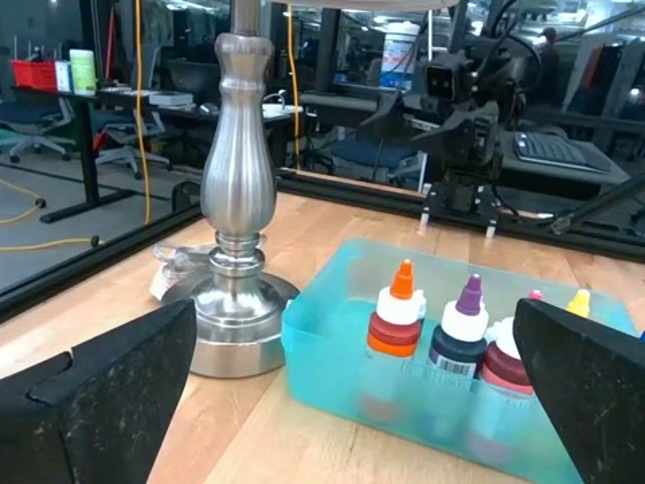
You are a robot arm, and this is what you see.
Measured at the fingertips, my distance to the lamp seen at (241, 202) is 0.23 m.
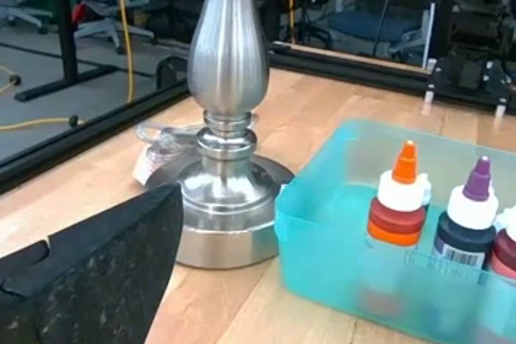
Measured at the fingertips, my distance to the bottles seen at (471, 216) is 0.19 m.
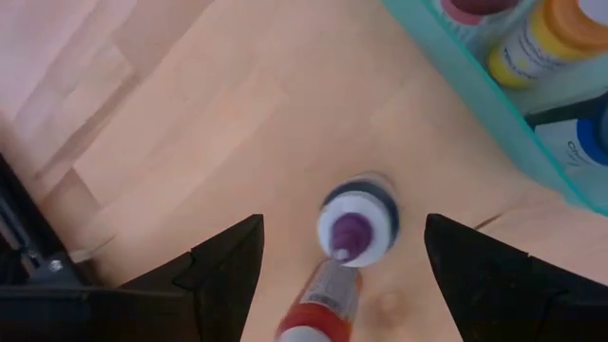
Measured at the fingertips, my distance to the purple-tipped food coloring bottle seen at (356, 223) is 0.02 m.
